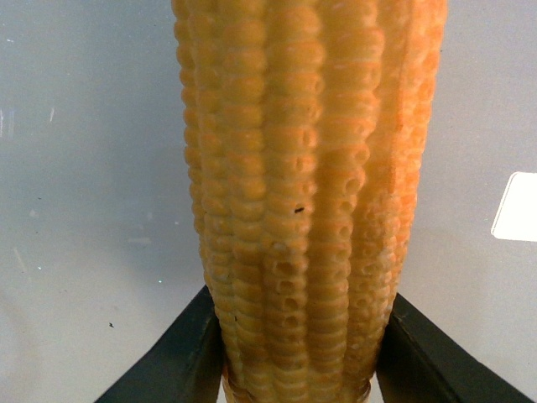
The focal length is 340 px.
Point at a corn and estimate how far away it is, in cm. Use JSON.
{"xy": [308, 92], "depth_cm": 5.2}
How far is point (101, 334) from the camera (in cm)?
12.7
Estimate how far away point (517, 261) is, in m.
0.116
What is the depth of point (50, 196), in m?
0.109
